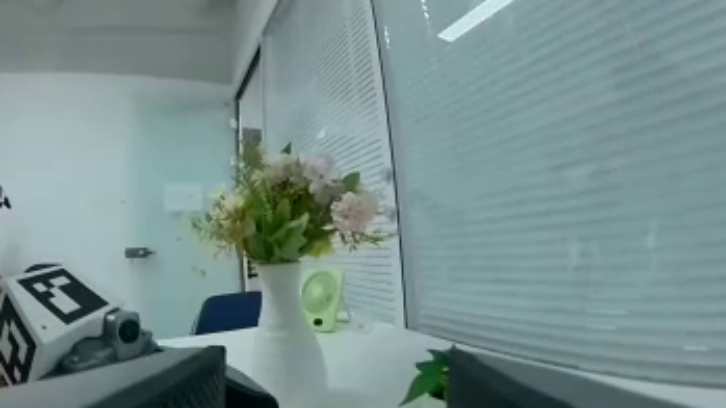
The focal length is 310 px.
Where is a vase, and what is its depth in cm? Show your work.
Location: (290, 363)
Endpoints: (254, 342), (317, 342)
Apparent span = 317 - 254 = 63 px
Real span: about 7.7 cm
Depth = focal length * real span / apparent span = 310 * 7.7 / 63 = 37.9 cm
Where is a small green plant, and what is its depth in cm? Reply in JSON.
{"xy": [429, 384], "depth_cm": 29.7}
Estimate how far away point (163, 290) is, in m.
2.146
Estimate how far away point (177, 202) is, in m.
2.281
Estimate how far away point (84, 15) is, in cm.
208.2
